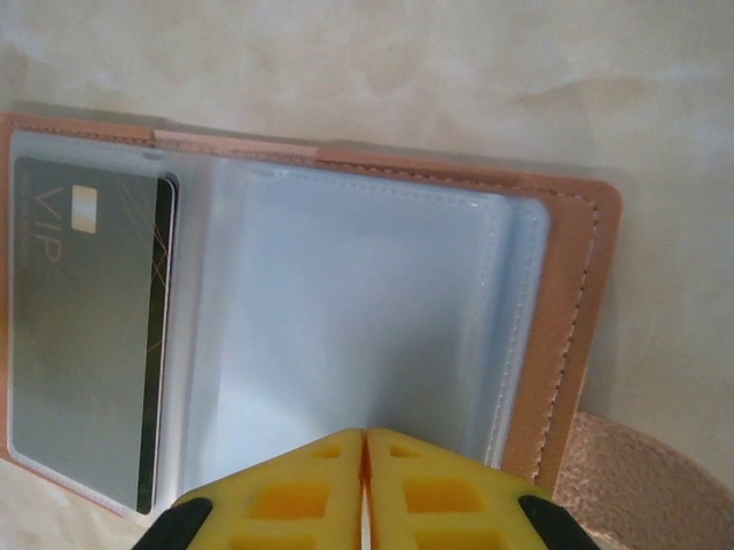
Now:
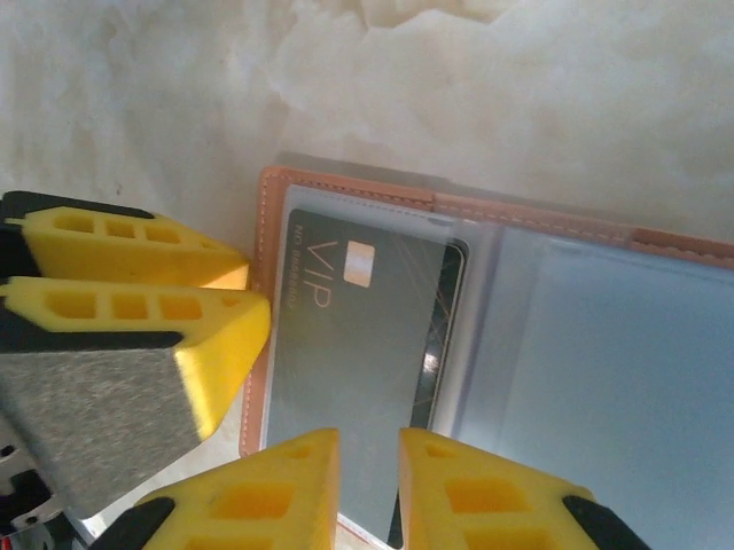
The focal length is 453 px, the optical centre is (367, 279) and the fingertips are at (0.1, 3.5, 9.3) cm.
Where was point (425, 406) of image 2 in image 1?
[155, 351]
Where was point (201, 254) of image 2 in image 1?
out of view
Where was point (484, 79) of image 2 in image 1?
[204, 16]
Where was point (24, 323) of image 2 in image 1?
out of view
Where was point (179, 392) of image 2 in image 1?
out of view
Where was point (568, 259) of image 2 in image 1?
[268, 183]
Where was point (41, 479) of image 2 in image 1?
out of view
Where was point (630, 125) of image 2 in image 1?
[326, 50]
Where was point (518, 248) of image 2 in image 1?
[228, 177]
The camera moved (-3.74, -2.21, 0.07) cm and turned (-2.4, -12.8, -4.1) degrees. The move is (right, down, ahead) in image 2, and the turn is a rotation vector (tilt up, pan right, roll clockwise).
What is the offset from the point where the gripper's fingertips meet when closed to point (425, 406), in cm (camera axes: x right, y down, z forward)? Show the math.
In image 1: (155, 351)
Lens distortion: small
Without the rotation = (155, 351) rotated by (2.4, 12.8, 4.1) degrees = (266, 316)
Disparity in x = 266 - 425 = -159 px
Pixels from centre = 266 - 367 = -101 px
Depth = (focal length · move right - pixels from centre · move ahead) / disparity = (453 · (-3.74) - (-101) · 0.07) / (-159) = (-1694.22 - (-7.07)) / (-159) = -1687.15 / (-159) = 10.6 cm
Right of the camera = (x - centre x) · depth / focal length = (425 - 367) · 10.6 / 453 = 1.4 cm
Down from the camera = (y - centre y) · depth / focal length = (406 - 279) · 10.6 / 453 = 3.0 cm
Offset = (right, down, depth) - fingertips = (1.4, 3.0, 10.6) - (0.1, 3.5, 9.3) = (1.3, -0.5, 1.3) cm
Between the fingers? maybe
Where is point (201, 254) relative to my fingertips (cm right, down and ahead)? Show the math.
In image 1: out of view, so can't triangulate
Depth by eye ≈ 13.9 cm
Right of the camera = (x - centre x) · depth / focal length = (201 - 367) · 13.9 / 453 = -5.1 cm
Down from the camera = (y - centre y) · depth / focal length = (254 - 279) · 13.9 / 453 = -0.8 cm
Offset = (right, down, depth) - fingertips = (-5.1, -0.8, 13.9) - (0.1, 3.5, 9.3) = (-5.2, -4.3, 4.6) cm
Between the fingers? no
